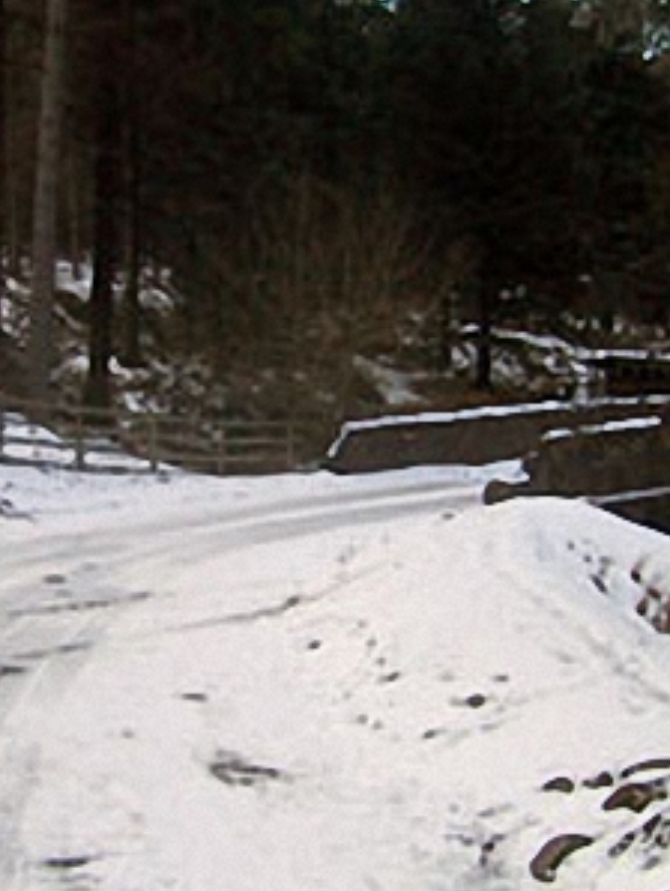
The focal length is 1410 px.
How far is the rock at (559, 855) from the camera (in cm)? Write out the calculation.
Opposite edges: (535, 880), (584, 834)
True span ~ 25.4 cm
Span in the image = sqrt((584 - 535)**2 + (880 - 834)**2) = 67 px
Depth = focal length * true span / span in the image = 1410 * 25.4 / 67 = 534.5 cm
